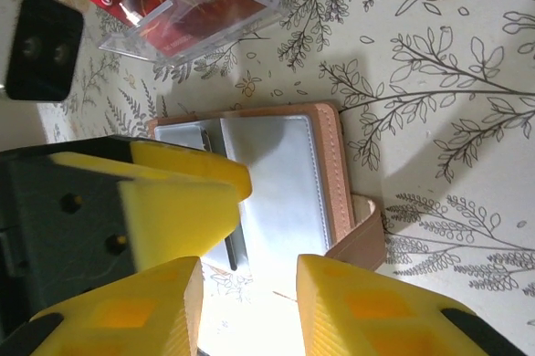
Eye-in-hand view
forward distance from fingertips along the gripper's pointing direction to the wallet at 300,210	6.5 centimetres
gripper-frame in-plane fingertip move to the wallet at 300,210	right by 2.5 centimetres, down by 2.9 centimetres
